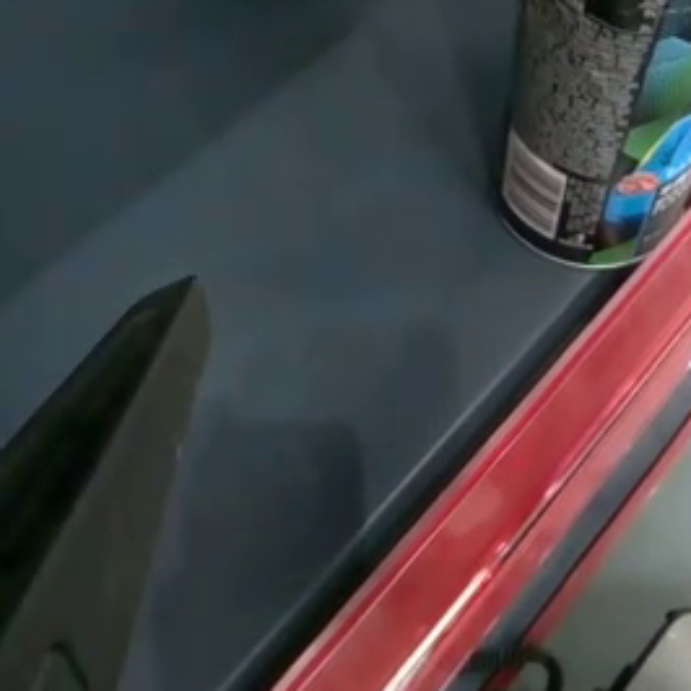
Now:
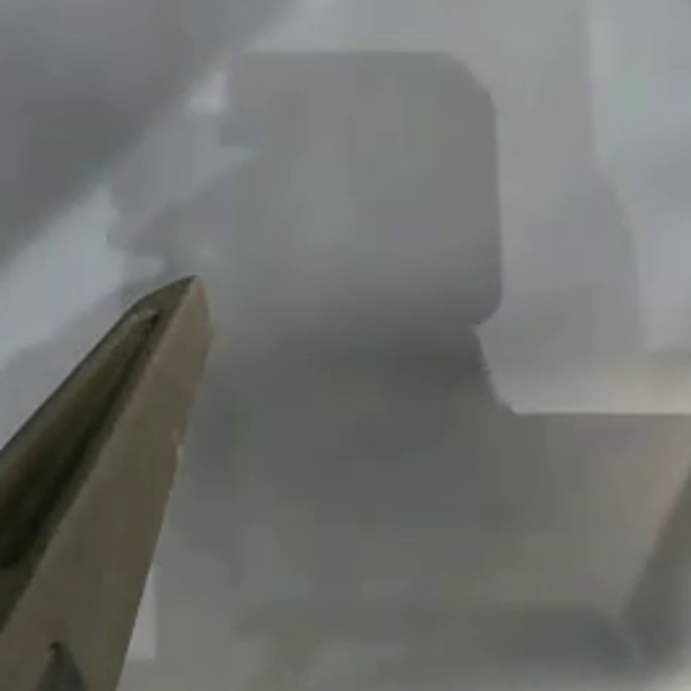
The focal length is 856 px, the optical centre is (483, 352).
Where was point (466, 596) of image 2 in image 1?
[348, 358]
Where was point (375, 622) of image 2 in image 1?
[302, 372]
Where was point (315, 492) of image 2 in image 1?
[271, 316]
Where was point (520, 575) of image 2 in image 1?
[376, 347]
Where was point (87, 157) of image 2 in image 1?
[153, 177]
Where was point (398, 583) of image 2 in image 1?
[314, 354]
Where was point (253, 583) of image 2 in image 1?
[238, 358]
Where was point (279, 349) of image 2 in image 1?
[252, 255]
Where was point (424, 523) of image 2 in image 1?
[327, 327]
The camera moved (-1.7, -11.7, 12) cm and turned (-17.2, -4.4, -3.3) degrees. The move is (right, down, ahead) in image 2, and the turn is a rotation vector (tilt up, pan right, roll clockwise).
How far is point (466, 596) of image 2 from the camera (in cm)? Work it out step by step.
Match in image 1: (348, 358)
Lens distortion: small
Without the rotation = (348, 358) rotated by (17.2, 4.4, 3.3) degrees = (418, 88)
Parallax in y = 88 - 596 = -508 px
Pixels from centre = 88 - 352 = -264 px
Depth = (focal length × move down - pixels from centre × move ahead) / parallax = (856 × (-11.7) - (-264) × 12) / (-508) = (-10015.2 - (-3168)) / (-508) = -6847.2 / (-508) = 13.5 cm
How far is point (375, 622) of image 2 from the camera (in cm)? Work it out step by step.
Match in image 1: (302, 372)
Lens distortion: small
Without the rotation = (302, 372) rotated by (17.2, 4.4, 3.3) degrees = (371, 101)
Parallax in y = 101 - 622 = -521 px
Pixels from centre = 101 - 352 = -251 px
Depth = (focal length × move down - pixels from centre × move ahead) / parallax = (856 × (-11.7) - (-251) × 12) / (-521) = (-10015.2 - (-3012)) / (-521) = -7003.2 / (-521) = 13.4 cm
